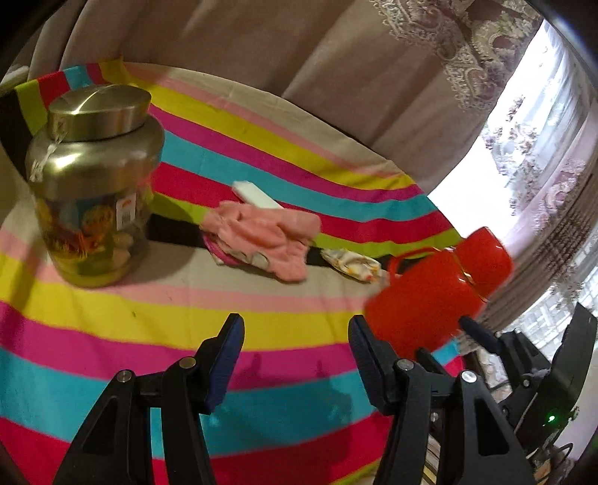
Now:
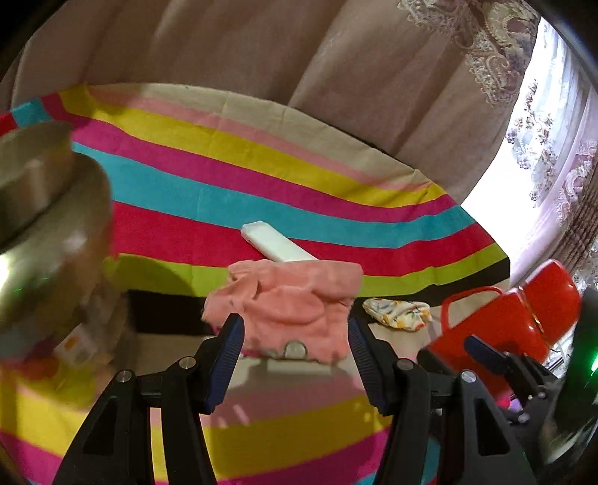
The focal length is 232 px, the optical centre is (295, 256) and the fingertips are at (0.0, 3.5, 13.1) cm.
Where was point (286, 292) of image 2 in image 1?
[258, 222]
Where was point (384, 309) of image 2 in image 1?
[335, 254]
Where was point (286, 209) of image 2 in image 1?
[270, 177]
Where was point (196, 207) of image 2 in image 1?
[199, 165]
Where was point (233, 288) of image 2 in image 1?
[221, 211]
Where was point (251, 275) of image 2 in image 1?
[235, 207]
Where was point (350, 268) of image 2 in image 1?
[309, 217]
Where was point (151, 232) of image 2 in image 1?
[163, 177]
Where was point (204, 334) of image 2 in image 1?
[196, 246]
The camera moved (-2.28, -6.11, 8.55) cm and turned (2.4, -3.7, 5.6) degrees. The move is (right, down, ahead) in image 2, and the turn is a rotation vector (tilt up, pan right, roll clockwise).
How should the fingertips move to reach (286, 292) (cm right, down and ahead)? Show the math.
Same point in image 1: (258, 222)
Lens distortion: small
Corrected for the turn = (258, 222) rotated by (-2.4, 3.7, -5.6) degrees = (271, 235)
Parallax in y = 235 - 292 = -57 px
Pixels from centre = 235 - 256 = -21 px
Depth = (focal length * move down - pixels from centre * move ahead) / parallax = (232 * (-6.11) - (-21) * 8.55) / (-57) = (-1417.52 - (-179.55)) / (-57) = -1237.97 / (-57) = 21.7 cm
Right of the camera = (x - centre x) * depth / focal length = (286 - 295) * 21.7 / 232 = -0.8 cm
Down from the camera = (y - centre y) * depth / focal length = (292 - 256) * 21.7 / 232 = 3.4 cm
Offset = (right, down, depth) - fingertips = (-0.8, 3.4, 21.7) - (0.0, 3.5, 13.1) = (-0.8, -0.1, 8.6) cm
Would the fingertips close on that exact spot? no
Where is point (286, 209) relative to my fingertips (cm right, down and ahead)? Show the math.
Same point in image 1: (270, 177)
Lens distortion: too large to triangulate
Depth by eye ≈ 37.1 cm
Right of the camera = (x - centre x) * depth / focal length = (286 - 295) * 37.1 / 232 = -1.4 cm
Down from the camera = (y - centre y) * depth / focal length = (209 - 256) * 37.1 / 232 = -7.5 cm
Offset = (right, down, depth) - fingertips = (-1.4, -7.5, 37.1) - (0.0, 3.5, 13.1) = (-1.4, -11.0, 24.0) cm
Would the fingertips close on that exact spot? no
